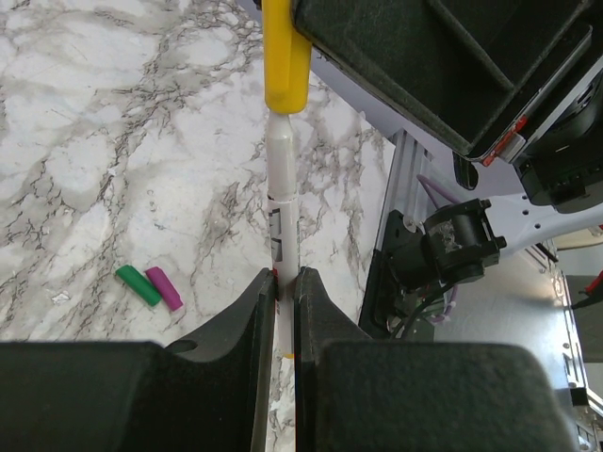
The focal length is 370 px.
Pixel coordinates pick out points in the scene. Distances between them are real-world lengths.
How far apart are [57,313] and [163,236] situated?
10.4 centimetres

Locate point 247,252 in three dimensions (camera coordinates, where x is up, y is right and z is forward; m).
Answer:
(-0.023, -0.060, 0.388)

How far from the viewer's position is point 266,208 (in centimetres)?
42.8

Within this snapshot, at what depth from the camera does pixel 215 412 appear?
0.06 metres

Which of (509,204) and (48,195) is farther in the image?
(509,204)

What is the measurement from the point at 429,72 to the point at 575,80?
56 millimetres

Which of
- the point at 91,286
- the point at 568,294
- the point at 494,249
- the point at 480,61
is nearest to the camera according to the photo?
the point at 480,61

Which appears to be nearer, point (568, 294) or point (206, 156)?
point (206, 156)

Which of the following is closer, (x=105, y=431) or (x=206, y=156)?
(x=105, y=431)

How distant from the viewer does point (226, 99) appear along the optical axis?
462mm

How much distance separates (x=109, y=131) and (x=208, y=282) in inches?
6.83

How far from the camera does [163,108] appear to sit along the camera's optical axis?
398mm

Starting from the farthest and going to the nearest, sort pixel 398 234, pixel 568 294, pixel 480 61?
pixel 568 294 > pixel 398 234 > pixel 480 61

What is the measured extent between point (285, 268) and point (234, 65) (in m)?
0.44

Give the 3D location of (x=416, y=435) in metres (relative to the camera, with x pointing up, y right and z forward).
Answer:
(-0.016, 0.009, 0.029)

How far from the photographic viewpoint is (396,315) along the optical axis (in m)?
0.47

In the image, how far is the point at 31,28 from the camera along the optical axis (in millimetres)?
346

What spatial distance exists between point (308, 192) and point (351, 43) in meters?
0.40

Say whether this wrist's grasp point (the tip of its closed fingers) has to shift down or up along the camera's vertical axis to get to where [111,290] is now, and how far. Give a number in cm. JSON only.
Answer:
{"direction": "down", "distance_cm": 3.0}

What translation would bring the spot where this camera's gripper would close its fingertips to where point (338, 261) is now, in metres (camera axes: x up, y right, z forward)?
(-0.020, 0.049, 0.315)

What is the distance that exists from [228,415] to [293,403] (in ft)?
1.05

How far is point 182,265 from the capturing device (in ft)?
1.12

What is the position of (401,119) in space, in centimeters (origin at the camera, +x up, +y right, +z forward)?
(20.8, 18.0, 68.5)

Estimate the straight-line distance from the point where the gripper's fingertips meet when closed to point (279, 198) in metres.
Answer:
0.04

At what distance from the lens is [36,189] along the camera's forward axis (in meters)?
0.29

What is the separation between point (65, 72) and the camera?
348 millimetres

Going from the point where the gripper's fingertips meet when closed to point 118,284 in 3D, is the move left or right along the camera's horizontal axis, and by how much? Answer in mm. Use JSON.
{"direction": "left", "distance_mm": 146}
